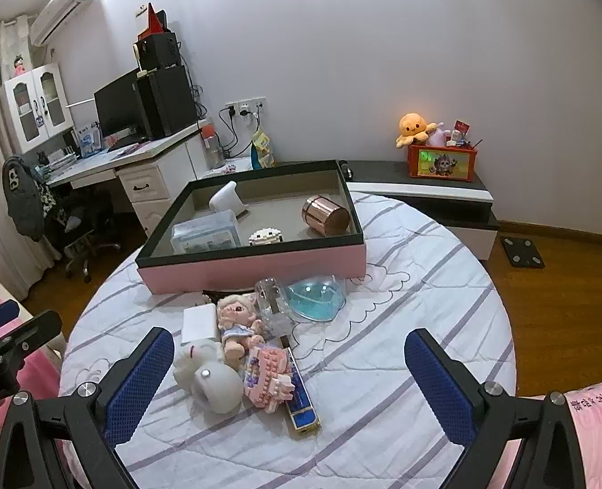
[INFO] the white plush near (x=208, y=371) depth from viewpoint: 188 millimetres
[INFO] more distant of the blue bowl near (x=315, y=300) / the low cabinet near (x=423, y=196): The low cabinet
[INFO] 3D dist the copper tin near (x=325, y=215) to the pink brick toy near (x=270, y=371): 213 millimetres
[INFO] z offset the spot at (x=388, y=178) from the white charger near (x=200, y=324): 951 millimetres
[INFO] the white holder near (x=228, y=199) depth value: 430 millimetres
[INFO] the doll near (x=237, y=320) camera distance: 253 millimetres
[INFO] more distant of the pink brick toy near (x=270, y=371) / the pink box near (x=248, y=266): The pink box
